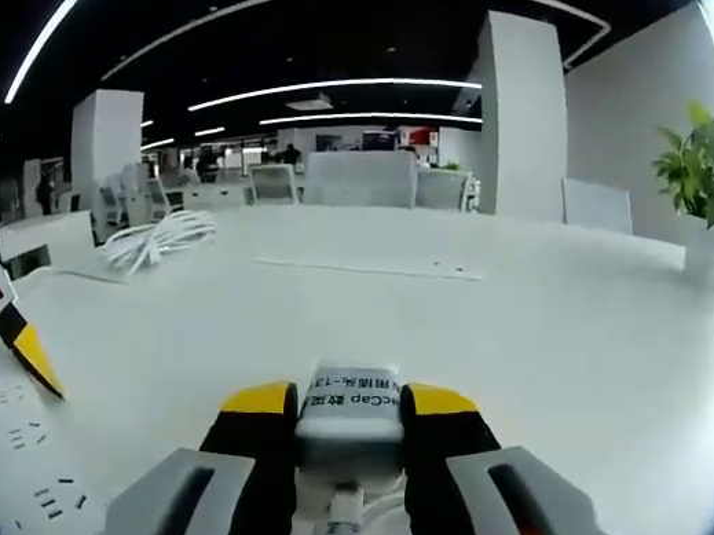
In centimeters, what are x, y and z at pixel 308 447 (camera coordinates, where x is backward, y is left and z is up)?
(-7.7, 1.5, -5.6)

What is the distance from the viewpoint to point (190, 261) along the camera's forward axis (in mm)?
364

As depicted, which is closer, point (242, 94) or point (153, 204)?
point (153, 204)

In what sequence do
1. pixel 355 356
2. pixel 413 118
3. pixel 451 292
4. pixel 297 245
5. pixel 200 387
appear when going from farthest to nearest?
pixel 413 118 → pixel 297 245 → pixel 451 292 → pixel 355 356 → pixel 200 387

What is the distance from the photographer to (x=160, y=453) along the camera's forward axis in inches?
3.64

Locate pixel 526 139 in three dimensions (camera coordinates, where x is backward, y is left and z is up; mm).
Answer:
(-2012, -1456, 1083)

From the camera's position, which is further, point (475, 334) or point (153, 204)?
point (153, 204)

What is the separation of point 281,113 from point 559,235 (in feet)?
16.80

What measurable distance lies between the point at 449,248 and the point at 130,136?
492.8cm

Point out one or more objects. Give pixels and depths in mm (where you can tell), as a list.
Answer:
- coiled white cable [157,235]
- small white charger [352,416]: 85 mm
- power strip [19,471]

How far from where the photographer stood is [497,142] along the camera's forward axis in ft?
7.02

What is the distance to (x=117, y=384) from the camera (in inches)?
5.00

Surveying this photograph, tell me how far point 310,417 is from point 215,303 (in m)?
0.21

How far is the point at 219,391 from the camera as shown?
14.3cm

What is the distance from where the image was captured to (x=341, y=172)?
1.16 metres

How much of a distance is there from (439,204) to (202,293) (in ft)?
6.69

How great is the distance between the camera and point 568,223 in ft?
2.93

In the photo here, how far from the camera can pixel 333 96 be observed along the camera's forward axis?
4538 millimetres
